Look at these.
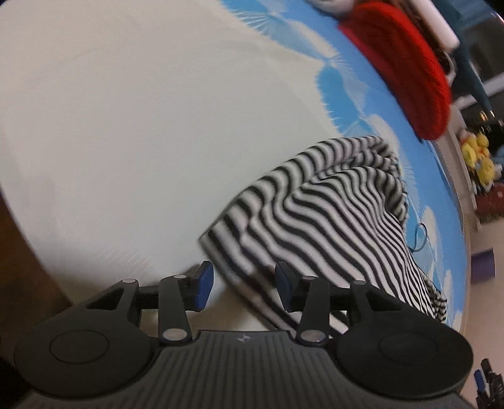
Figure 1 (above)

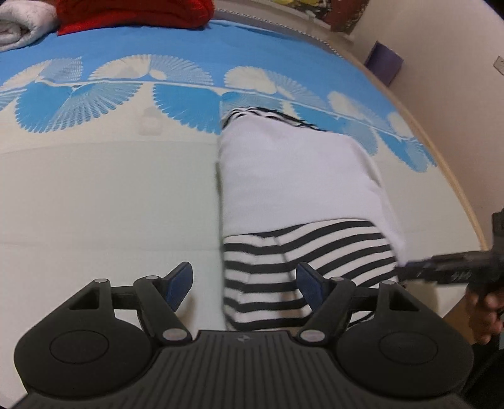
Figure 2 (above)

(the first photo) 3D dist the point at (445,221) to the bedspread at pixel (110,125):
109.0 cm
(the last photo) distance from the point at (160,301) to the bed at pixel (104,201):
22.0 cm
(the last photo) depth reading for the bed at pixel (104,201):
24.3 cm
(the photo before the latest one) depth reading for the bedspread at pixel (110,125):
17.7 cm
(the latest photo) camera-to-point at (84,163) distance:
25.8 cm
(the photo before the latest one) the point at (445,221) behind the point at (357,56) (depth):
9.8 cm
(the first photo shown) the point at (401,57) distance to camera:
54.7 cm
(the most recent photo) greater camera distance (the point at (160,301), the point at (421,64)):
the point at (421,64)
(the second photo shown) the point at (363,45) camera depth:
108.0 cm
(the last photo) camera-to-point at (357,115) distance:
60.9 cm
